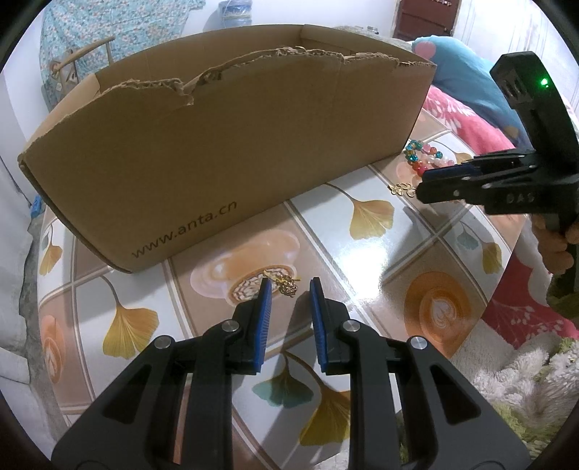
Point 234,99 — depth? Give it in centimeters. 8.1
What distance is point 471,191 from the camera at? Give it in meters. 0.118
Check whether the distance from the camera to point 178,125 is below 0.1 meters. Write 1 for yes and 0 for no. 1
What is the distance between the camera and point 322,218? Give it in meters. 0.163
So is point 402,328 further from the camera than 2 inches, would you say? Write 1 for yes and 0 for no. 1
